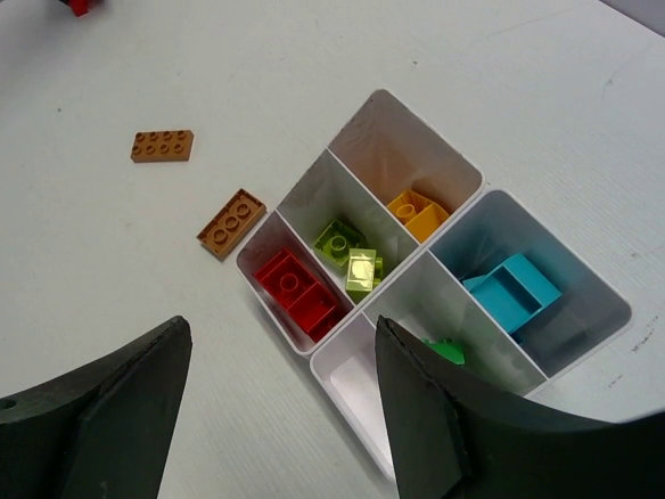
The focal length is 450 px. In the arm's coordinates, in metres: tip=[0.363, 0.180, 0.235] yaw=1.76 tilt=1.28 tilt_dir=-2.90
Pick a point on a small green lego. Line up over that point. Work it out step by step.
Small green lego: pixel (339, 237)
Where the gripper would land: (333, 393)
Gap right in the image ~ 0.005 m
Gap up in the image ~ 0.130 m
Image right, in the arm's axes = (cos(yaw), sin(yaw)) = (cos(1.76), sin(1.76)) = (-0.188, 0.982)
Image up, in the arm's axes = (-sin(yaw), cos(yaw)) = (-0.982, -0.188)
Move = gap right * image right + gap up * image up = 0.005 * (-0.188, 0.982) + 0.130 * (-0.982, -0.188) = (-0.129, -0.020) m
Target = tip + move = (0.363, 0.180) + (-0.129, -0.020) = (0.234, 0.160) m
Distance to move = sqrt((-0.129)**2 + (-0.020)**2) = 0.131 m
Already lined up (within 0.02 m)? 0.131 >= 0.02, so no
